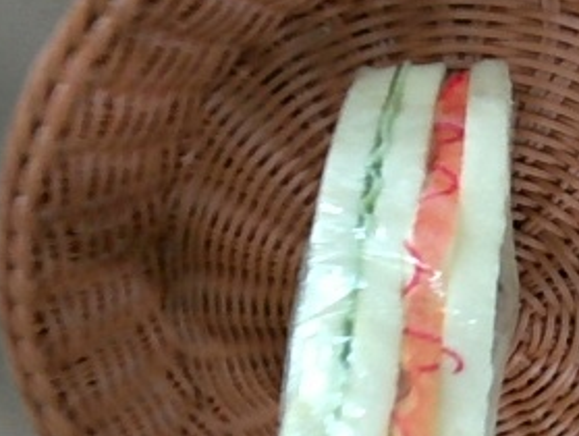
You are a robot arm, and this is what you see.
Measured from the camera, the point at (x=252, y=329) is 0.291 meters away.
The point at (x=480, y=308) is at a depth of 0.194 meters.
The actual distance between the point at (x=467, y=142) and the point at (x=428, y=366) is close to 0.062 meters.
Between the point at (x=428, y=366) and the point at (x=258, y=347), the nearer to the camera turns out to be the point at (x=428, y=366).
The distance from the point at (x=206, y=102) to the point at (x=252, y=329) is 0.081 meters.
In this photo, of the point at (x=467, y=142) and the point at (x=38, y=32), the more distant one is the point at (x=38, y=32).
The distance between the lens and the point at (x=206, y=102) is 0.273 meters.
